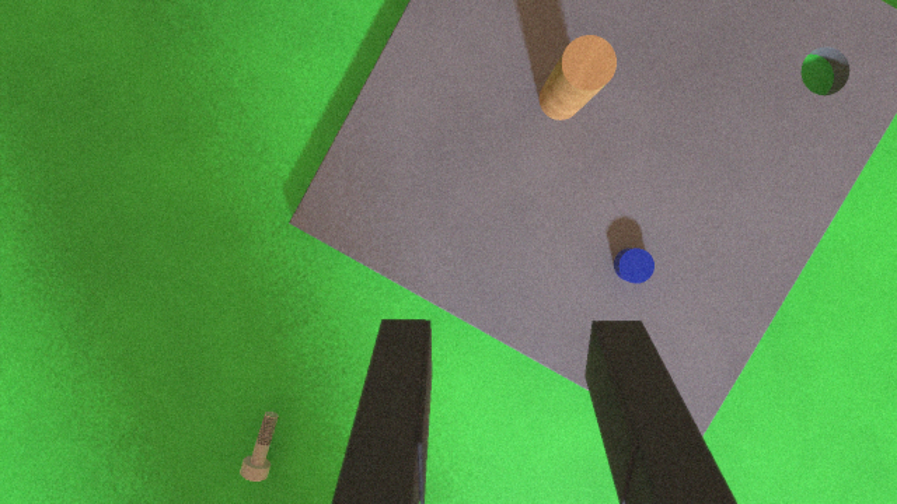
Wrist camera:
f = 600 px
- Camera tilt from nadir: 3°
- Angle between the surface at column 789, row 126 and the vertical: 90°
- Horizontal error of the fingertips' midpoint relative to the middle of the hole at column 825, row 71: 0.131 metres
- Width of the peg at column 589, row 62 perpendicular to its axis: 0.014 metres
